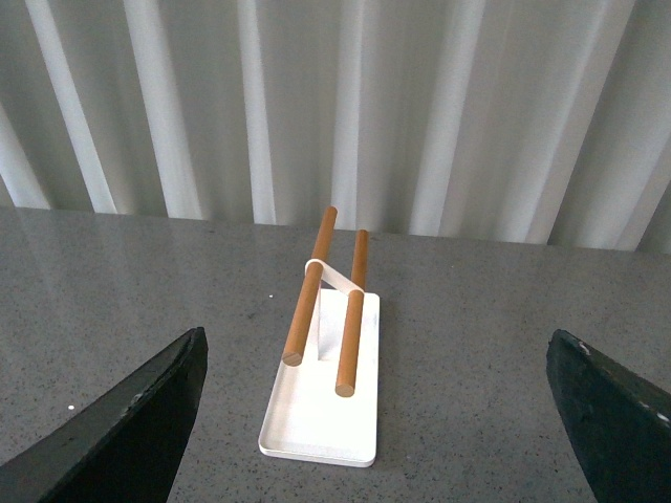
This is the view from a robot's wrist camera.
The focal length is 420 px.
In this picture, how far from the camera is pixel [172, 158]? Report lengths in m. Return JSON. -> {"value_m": 0.678}
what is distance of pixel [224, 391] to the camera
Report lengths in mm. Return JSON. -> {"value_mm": 426}
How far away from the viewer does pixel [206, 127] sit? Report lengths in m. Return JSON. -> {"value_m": 0.670}
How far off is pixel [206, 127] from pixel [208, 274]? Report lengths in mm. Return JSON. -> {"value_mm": 243}
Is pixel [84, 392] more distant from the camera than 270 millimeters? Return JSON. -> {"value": true}
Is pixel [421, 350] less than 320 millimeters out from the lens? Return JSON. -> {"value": false}
